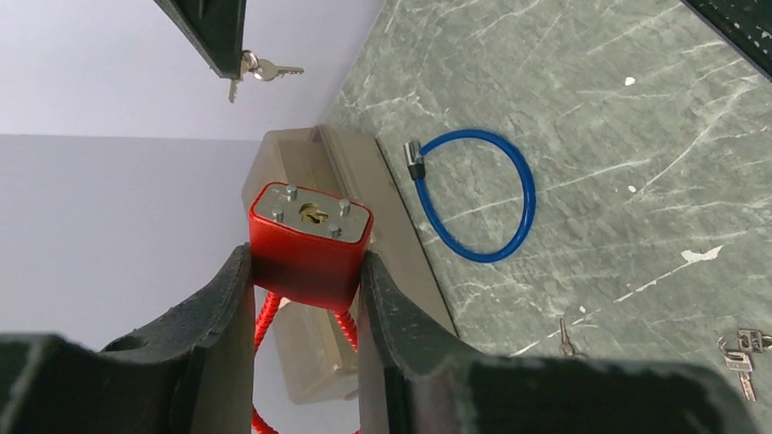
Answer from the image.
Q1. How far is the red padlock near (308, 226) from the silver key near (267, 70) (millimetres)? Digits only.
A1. 178

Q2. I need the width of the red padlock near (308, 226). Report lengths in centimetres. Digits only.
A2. 3.1

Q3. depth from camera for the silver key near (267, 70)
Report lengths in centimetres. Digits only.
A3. 27.6

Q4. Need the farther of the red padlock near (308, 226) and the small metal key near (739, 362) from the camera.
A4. small metal key

